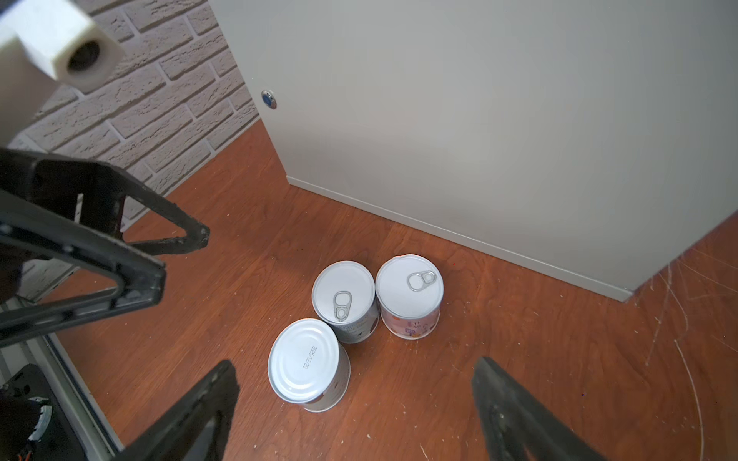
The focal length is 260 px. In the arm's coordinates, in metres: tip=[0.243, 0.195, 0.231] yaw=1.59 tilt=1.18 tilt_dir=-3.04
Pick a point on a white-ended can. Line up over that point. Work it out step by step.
White-ended can: at (308, 359)
Going straight down, the gripper lands at: (395, 429)
Offset right in the image ≈ -0.077 m
Offset up in the image ≈ 0.051 m
Image right, in the arm's axes = (cos(yaw), sin(yaw)) = (cos(1.59), sin(1.59)) = (-0.019, 1.000)
Image up, in the arm's axes = (-sin(yaw), cos(yaw)) = (-1.000, -0.019)
Move = offset right · image right + offset up · image up = -0.077 · (-0.019, 1.000) + 0.051 · (-1.000, -0.019) = (-0.050, -0.078) m
Goal = tip + move = (0.243, 0.195) + (-0.050, -0.078) = (0.193, 0.117) m
Distance to move = √((-0.050)² + (-0.078)²) = 0.093 m
Already lined up (within 0.02 m)? 0.093 ≥ 0.02, so no
